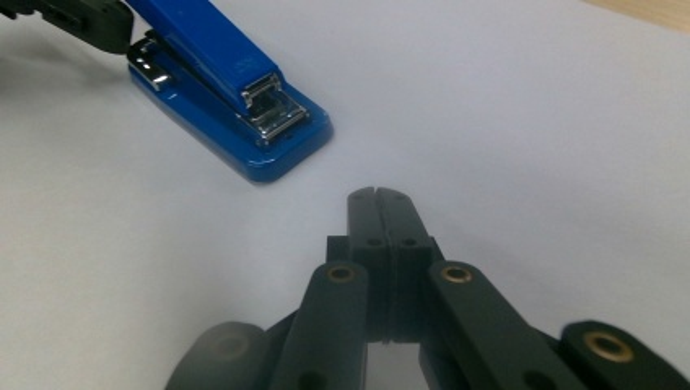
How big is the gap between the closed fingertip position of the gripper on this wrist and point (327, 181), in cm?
5.1

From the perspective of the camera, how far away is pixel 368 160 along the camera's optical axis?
0.543ft

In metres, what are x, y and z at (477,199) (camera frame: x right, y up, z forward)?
(0.057, -0.002, 0.150)

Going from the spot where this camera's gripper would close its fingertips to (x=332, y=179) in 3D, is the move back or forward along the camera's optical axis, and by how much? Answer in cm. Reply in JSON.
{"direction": "forward", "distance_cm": 4.7}

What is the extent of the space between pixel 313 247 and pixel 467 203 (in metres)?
0.067

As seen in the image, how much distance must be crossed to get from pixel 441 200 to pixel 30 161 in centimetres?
20.0

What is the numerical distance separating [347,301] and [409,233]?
0.084 feet

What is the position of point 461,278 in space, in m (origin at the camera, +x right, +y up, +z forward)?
(0.022, -0.016, 0.068)

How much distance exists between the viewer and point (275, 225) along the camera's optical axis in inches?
5.79

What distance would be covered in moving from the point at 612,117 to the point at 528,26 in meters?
0.087

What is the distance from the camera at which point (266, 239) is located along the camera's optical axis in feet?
0.469

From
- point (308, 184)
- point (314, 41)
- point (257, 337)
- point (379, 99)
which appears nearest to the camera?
point (257, 337)

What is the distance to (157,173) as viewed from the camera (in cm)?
16.7

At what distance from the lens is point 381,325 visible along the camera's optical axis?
0.250ft

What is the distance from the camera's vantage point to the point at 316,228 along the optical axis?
0.476 ft

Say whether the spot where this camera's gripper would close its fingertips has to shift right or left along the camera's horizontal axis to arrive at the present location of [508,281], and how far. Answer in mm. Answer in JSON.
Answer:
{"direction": "right", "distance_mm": 51}

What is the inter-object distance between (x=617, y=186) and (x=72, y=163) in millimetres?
253

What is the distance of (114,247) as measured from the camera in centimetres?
14.4

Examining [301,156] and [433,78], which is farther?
[433,78]

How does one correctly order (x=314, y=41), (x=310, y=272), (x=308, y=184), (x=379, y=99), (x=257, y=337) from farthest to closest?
1. (x=314, y=41)
2. (x=379, y=99)
3. (x=308, y=184)
4. (x=310, y=272)
5. (x=257, y=337)

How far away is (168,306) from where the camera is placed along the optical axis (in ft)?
0.422

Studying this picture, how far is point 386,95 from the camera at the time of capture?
19.2 centimetres

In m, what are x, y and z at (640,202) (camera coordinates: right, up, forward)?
(0.123, -0.003, 0.146)

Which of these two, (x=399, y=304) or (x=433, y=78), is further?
(x=433, y=78)

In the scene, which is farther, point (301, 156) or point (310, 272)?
point (301, 156)

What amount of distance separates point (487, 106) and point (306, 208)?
0.358ft

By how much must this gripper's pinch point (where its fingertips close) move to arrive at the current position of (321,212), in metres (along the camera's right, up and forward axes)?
(-0.019, -0.001, 0.037)
